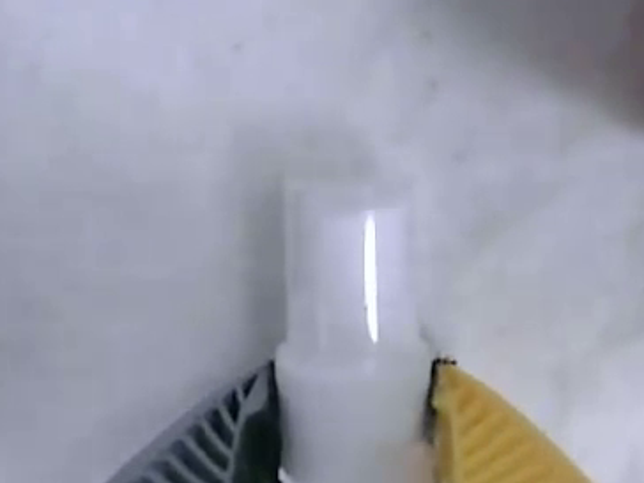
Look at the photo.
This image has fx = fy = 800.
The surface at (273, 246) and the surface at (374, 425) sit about 3.0 centimetres from each other.
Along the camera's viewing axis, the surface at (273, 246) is 11.9 centimetres out.
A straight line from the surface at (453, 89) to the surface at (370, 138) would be 1.3 centimetres long.
